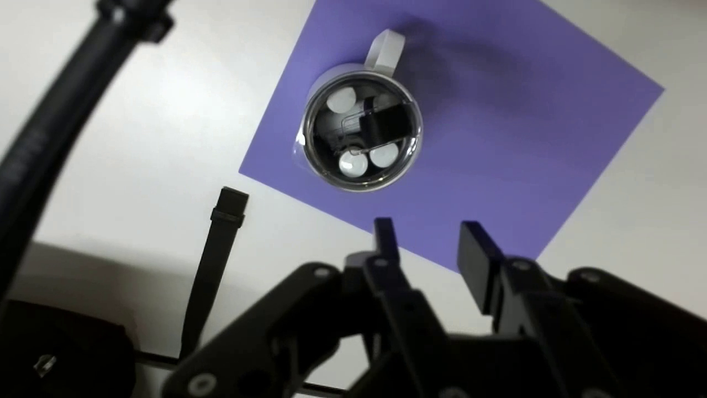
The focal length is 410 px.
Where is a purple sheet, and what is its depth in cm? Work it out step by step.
Pixel: (533, 100)
Endpoints: (296, 44), (594, 181)
Size in the image = sqrt((594 - 296)**2 + (181 - 44)**2) = 328 px
Actual size ~ 32.6 cm
Depth = focal length * actual size / size in the image = 410 * 32.6 / 328 = 40.8 cm
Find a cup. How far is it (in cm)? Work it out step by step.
Pixel: (354, 83)
Endpoints: (345, 190), (389, 30)
Size in the image = sqrt((389 - 345)**2 + (190 - 30)**2) = 166 px
Actual size ~ 11.5 cm
Depth = focal length * actual size / size in the image = 410 * 11.5 / 166 = 28.4 cm
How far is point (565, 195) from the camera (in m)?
0.424
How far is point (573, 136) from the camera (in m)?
0.399
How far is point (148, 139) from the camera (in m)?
0.369
